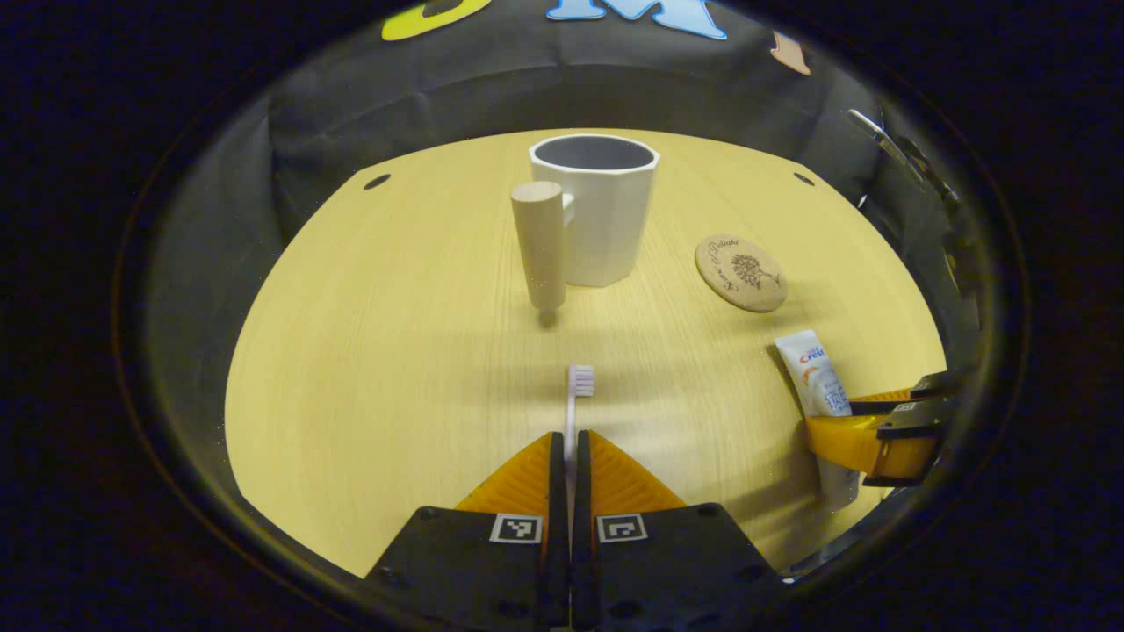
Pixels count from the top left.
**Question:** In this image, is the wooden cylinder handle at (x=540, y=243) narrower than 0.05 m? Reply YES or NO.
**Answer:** YES

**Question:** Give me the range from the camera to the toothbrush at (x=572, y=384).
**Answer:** Roughly 6.4 in.

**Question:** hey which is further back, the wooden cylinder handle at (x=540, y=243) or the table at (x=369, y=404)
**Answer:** The table.

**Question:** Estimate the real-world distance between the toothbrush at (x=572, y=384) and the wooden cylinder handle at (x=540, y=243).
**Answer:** roughly 3.6 in

